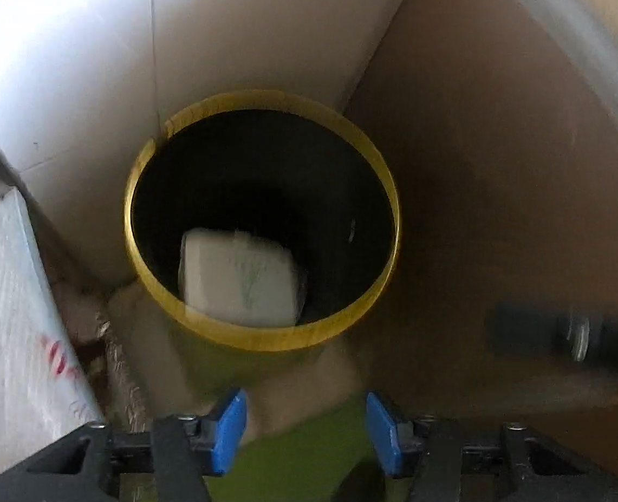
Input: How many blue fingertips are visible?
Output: Two blue fingertips
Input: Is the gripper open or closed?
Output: The gripper is open.
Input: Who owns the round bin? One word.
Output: Unknown
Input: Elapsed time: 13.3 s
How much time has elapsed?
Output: The elapsed time is 13.3 s.
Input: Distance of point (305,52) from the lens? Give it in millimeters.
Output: 364 millimeters
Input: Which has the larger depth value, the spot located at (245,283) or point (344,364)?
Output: point (344,364)
